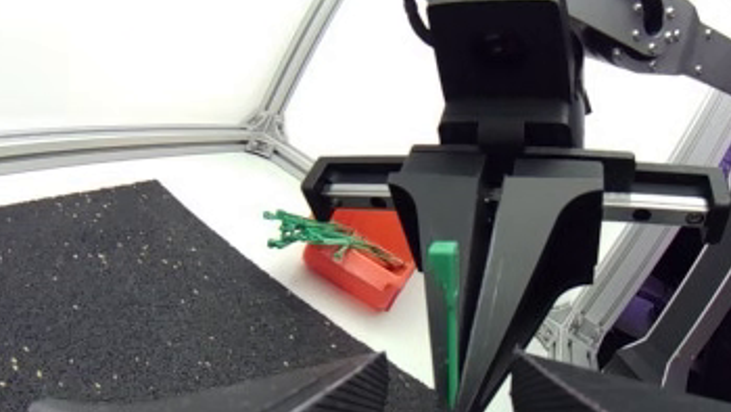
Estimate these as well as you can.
**How far is point (x=255, y=300) to point (x=425, y=109) in inches? A rough figure will do. Number only.**
20

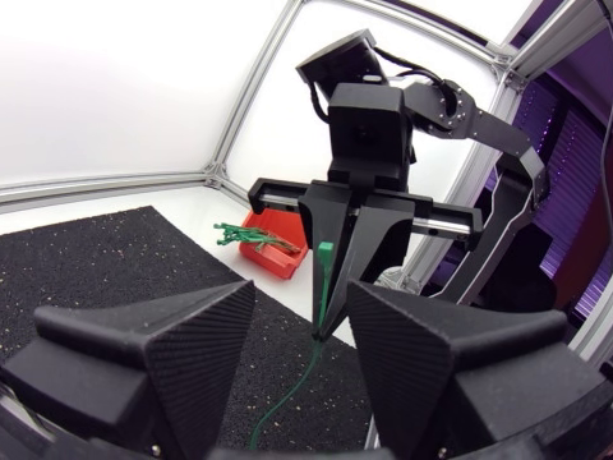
**How far is point (x=512, y=36) to point (x=152, y=26) in inches? A rough figure will do. Number only.**
34

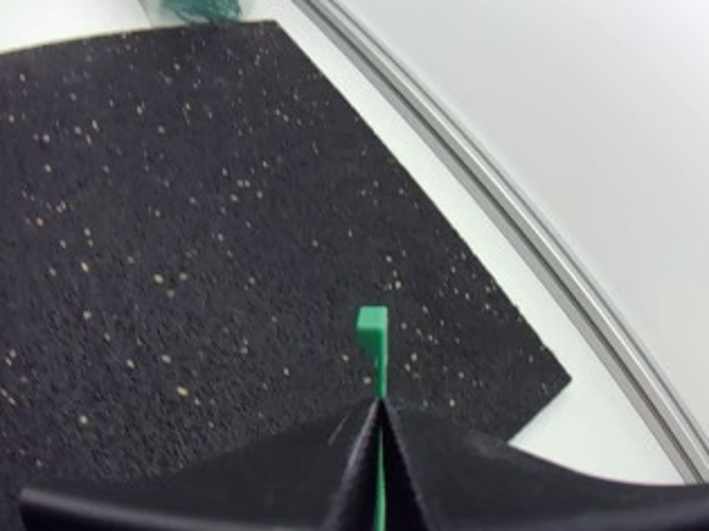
**How far is point (x=309, y=397) to point (x=88, y=129) in inches? A rough figure will do. Number only.**
12

